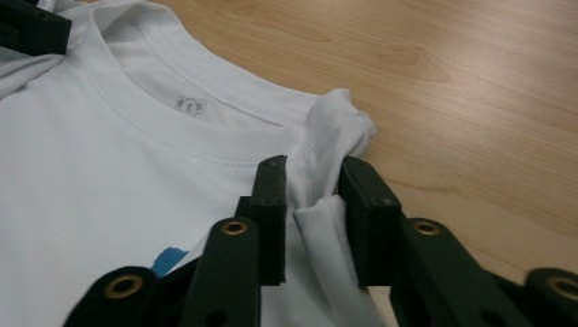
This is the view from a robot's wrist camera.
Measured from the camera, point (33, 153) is 10.9 centimetres away.
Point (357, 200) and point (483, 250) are 6.1 centimetres apart.
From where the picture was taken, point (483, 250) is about 10.3 centimetres away.
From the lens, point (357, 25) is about 17.4 centimetres away.
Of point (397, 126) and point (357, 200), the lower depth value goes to point (357, 200).
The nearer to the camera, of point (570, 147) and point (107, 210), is point (107, 210).
